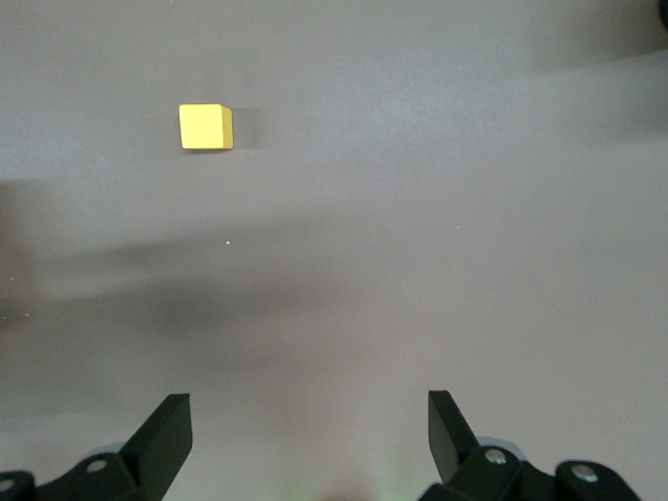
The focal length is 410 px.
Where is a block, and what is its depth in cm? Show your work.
Pixel: (206, 125)
Opposite edges: (206, 103), (206, 149)
Apparent span = 149 − 103 = 46 px
Real span ≈ 5.2 cm
Distance = focal length × real span ÷ apparent span = 410 × 5.2 ÷ 46 = 46.3 cm
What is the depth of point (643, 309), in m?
0.566
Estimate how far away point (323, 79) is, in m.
0.503
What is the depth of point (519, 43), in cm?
49.2
